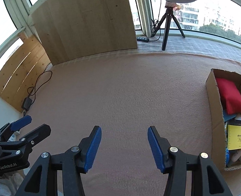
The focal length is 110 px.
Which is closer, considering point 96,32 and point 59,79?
point 96,32

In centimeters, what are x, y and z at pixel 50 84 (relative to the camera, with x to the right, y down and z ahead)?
(-35.8, -7.0, 47.0)

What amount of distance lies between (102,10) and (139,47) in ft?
0.770

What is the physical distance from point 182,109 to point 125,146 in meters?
0.169

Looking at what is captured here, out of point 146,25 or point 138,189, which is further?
point 146,25

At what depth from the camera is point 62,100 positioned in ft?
1.239

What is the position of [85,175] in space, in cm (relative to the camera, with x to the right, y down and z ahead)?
(-8.9, 19.3, 20.8)

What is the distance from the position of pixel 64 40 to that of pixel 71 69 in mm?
177

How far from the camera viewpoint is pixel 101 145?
247 mm

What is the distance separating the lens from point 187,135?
0.667 ft

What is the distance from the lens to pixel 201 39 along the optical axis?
1.285 ft

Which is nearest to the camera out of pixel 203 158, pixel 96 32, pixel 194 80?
pixel 203 158

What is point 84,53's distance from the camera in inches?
19.90

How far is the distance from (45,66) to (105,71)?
0.540 meters

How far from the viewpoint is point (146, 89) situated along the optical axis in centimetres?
30.4

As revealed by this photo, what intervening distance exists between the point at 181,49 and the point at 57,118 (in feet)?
1.836

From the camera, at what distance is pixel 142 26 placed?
447mm

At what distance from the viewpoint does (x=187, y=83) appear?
10.93 inches

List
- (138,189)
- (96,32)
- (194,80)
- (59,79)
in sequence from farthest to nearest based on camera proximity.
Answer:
1. (59,79)
2. (96,32)
3. (194,80)
4. (138,189)

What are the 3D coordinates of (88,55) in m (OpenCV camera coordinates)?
(-0.168, -0.218, 0.513)

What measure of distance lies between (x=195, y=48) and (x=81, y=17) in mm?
521

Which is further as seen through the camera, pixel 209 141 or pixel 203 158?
pixel 209 141

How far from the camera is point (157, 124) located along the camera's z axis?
9.50 inches
